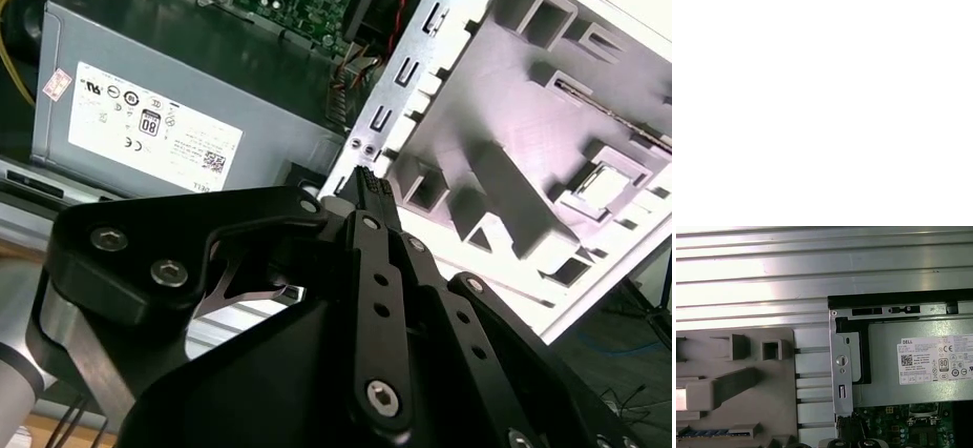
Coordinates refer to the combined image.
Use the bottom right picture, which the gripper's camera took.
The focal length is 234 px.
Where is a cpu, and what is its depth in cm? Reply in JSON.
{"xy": [678, 401], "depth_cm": 34.9}
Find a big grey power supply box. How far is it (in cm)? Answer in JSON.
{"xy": [924, 362], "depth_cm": 21.4}
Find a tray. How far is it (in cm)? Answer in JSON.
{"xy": [775, 391], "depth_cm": 36.5}
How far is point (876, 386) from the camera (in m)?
0.213
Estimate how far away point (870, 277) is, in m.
0.377
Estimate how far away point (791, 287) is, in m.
0.376
